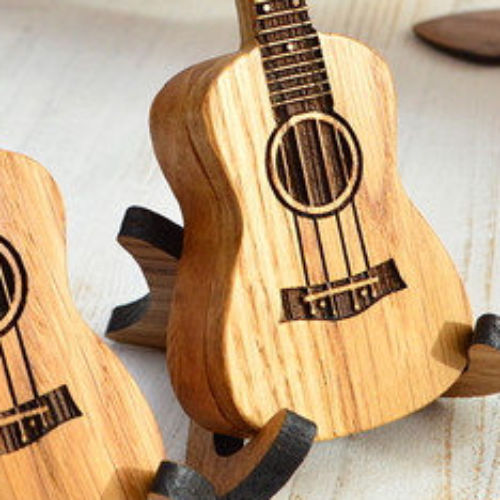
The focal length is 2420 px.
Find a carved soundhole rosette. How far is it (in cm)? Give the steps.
Position in the image: (315, 163)
Endpoints: (308, 114), (319, 216)
Span in pixels = √((319 - 308)² + (216 - 114)²) = 103 px
Physical span ≈ 1.8 cm
Distance from the camera = focal length · physical span / span in pixels = 2420 · 1.8 / 103 = 42.3 cm
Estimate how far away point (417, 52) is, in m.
0.600
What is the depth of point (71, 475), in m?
0.406
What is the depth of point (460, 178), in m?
0.534
